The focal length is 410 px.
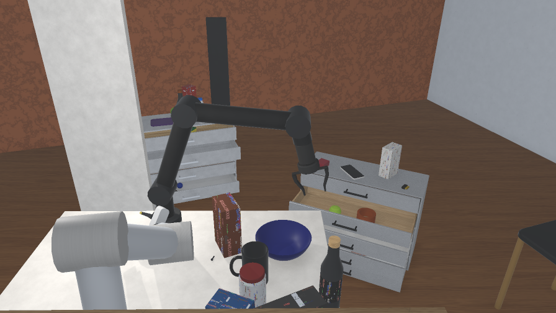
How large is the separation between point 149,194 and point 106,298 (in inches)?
24.58

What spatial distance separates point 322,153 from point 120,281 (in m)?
1.767

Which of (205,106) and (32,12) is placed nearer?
(205,106)

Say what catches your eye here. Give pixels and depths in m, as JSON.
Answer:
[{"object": "jar", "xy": [253, 282], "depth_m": 1.059}, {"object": "bowl", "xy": [284, 239], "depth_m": 1.390}, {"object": "box", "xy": [227, 224], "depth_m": 1.263}, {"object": "bottle", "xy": [331, 274], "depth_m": 1.059}]

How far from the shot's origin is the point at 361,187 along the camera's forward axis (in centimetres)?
215.0

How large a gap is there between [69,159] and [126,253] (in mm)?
1834

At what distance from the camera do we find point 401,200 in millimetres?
2082

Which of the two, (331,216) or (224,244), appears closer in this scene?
(224,244)

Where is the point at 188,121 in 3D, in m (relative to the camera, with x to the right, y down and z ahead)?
(-0.272, -0.107, 1.253)

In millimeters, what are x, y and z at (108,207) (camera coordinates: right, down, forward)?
(-1051, 318, 2548)

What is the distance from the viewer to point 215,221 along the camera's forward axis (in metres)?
1.329

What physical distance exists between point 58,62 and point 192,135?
86.1 centimetres

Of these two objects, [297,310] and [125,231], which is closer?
[297,310]

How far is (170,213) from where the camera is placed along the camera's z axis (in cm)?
144.3

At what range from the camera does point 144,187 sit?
8.158 ft

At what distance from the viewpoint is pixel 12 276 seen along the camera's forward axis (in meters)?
2.192

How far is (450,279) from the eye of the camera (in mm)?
2198

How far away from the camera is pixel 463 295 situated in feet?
6.892
